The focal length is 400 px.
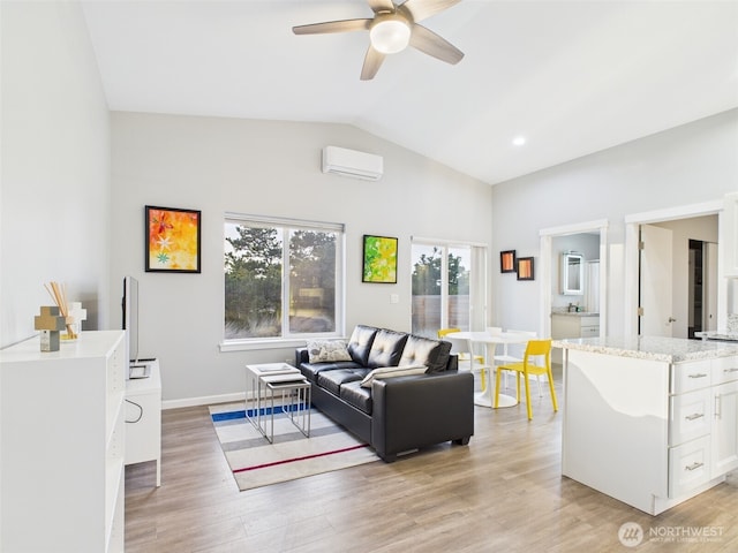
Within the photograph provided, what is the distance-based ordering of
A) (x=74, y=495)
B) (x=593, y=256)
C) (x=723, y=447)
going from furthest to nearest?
1. (x=593, y=256)
2. (x=723, y=447)
3. (x=74, y=495)

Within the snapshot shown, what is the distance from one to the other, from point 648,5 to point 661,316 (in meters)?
3.61

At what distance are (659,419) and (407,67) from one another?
346cm

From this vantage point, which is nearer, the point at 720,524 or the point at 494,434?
the point at 720,524

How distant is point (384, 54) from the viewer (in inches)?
114

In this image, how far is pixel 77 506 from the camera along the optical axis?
111cm

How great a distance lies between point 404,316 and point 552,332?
2.81m

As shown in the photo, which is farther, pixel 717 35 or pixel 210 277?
pixel 210 277

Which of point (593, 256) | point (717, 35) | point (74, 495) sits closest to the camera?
point (74, 495)

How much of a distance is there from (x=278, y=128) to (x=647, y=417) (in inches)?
178

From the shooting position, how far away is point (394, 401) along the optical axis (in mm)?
2988

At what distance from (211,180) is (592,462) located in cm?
436

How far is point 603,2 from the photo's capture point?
2930 mm

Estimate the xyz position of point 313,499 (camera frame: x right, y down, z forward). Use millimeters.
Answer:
(-346, 1380, 2486)

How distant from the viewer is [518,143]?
5211mm

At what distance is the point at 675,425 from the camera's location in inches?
90.0

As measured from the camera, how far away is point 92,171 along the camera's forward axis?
3.07 m

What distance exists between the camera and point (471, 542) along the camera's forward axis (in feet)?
6.83

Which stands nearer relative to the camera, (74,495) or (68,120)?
(74,495)

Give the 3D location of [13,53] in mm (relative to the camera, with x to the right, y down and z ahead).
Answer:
(-1240, -778, 1401)

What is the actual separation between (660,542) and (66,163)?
3.77 meters

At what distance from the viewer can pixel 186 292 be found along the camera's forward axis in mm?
4344

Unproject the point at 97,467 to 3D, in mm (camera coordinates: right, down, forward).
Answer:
(-767, 539, 1136)
